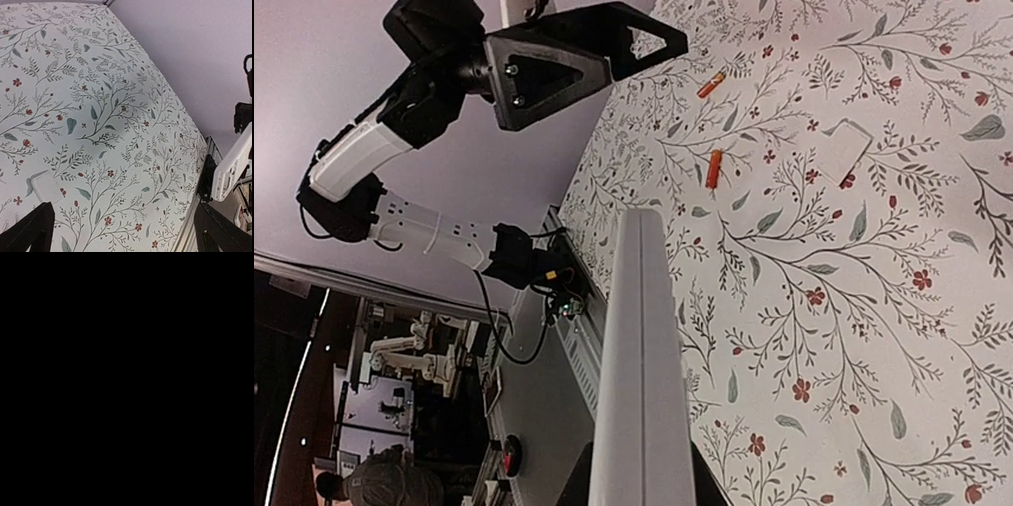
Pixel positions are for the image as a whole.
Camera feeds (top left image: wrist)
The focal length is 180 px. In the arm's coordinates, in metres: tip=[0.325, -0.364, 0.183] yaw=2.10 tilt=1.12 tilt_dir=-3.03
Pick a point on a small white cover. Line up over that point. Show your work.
Small white cover: pixel (44, 188)
Where the gripper would land: (40, 210)
Offset right in the image ≈ 0.004 m
Offset up in the image ≈ 0.034 m
Image right, in the arm's axes = (cos(yaw), sin(yaw)) = (cos(2.10), sin(2.10)) = (-0.505, 0.863)
Image up, in the arm's axes = (-sin(yaw), cos(yaw)) = (-0.863, -0.505)
Move = offset right * image right + offset up * image up = 0.004 * (-0.505, 0.863) + 0.034 * (-0.863, -0.505) = (-0.031, -0.014) m
New position = tip + move = (0.325, -0.364) + (-0.031, -0.014) = (0.294, -0.378) m
Length of the move = sqrt((-0.031)^2 + (-0.014)^2) = 0.034 m
Lined up to begin with (within 0.02 m)? 0.034 >= 0.02, so no
